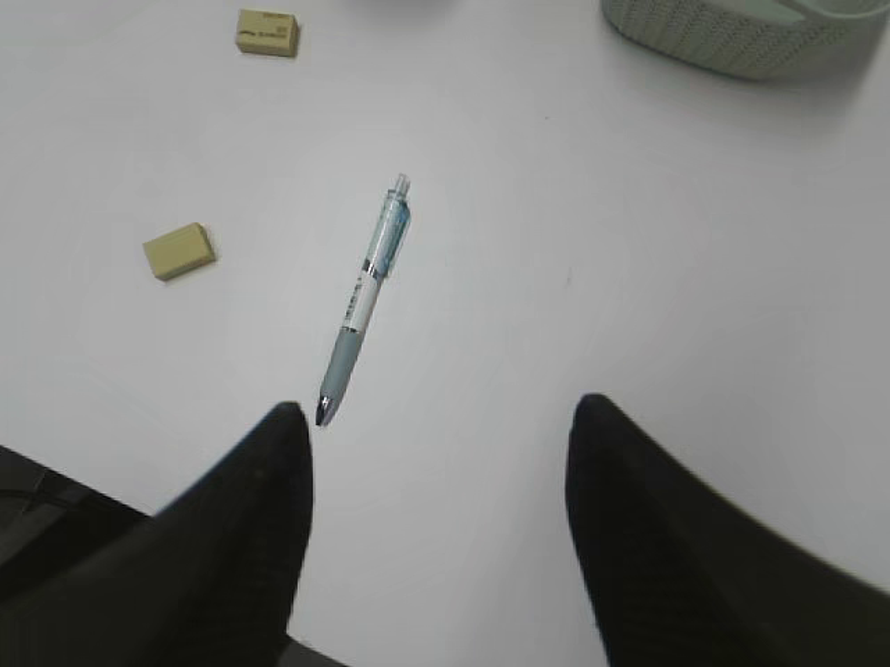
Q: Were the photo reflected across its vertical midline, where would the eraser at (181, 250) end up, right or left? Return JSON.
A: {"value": "right"}
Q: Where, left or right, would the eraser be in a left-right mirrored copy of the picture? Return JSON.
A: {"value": "right"}
